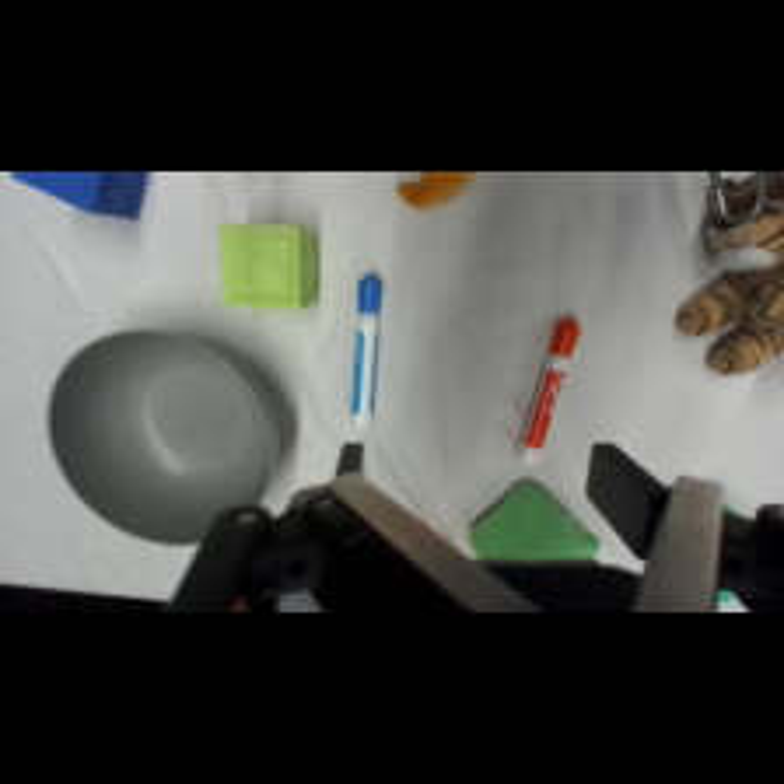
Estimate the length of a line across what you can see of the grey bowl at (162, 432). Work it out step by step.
True size ≈ 16.3 cm
Opposite edges: (90, 506), (233, 363)
Apparent size = sqrt((233 - 90)^2 + (506 - 363)^2) = 202 px
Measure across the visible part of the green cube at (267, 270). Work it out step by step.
True size ≈ 5.2 cm
Opposite edges: (267, 225), (267, 306)
Apparent size = 306 - 225 = 81 px
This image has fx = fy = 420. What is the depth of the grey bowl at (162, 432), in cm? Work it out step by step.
Distance from the camera = focal length * true size / apparent size = 420 * 16.3 / 202 = 33.9 cm
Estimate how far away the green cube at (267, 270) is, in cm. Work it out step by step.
Distance from the camera = focal length * true size / apparent size = 420 * 5.2 / 81 = 27.0 cm
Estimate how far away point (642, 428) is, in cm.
34.7
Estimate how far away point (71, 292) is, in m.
0.35
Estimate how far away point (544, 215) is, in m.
0.31
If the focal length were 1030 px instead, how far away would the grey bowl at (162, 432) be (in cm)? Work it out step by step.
Distance from the camera = focal length * true size / apparent size = 1030 * 16.3 / 202 = 83.1 cm
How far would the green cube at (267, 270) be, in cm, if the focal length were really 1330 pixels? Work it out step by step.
Distance from the camera = focal length * true size / apparent size = 1330 * 5.2 / 81 = 85.4 cm
